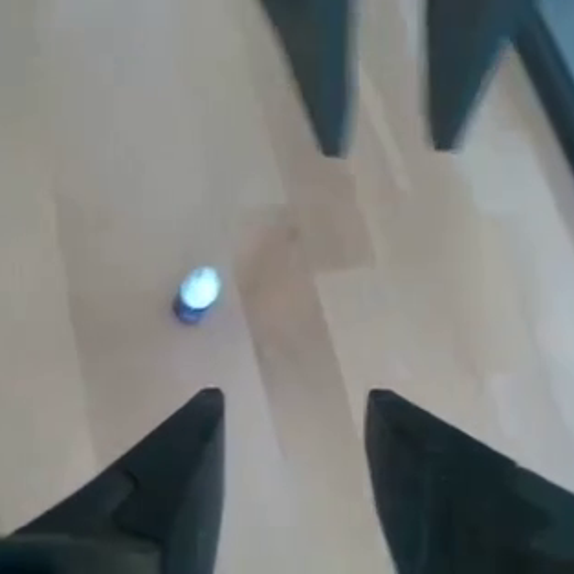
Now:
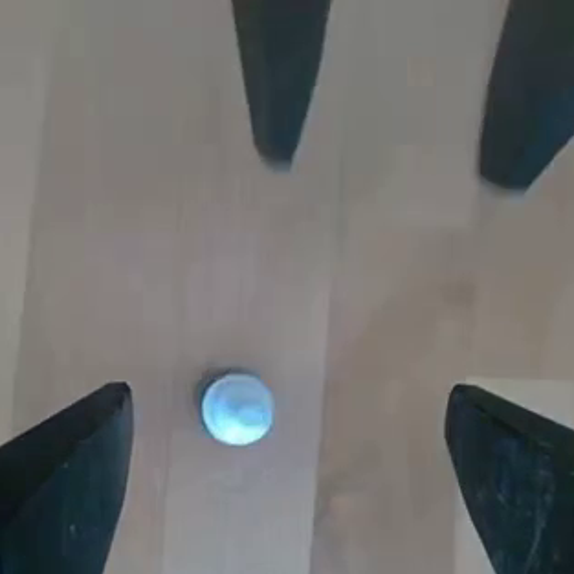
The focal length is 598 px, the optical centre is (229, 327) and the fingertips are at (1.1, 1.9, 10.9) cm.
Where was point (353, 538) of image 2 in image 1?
[277, 350]
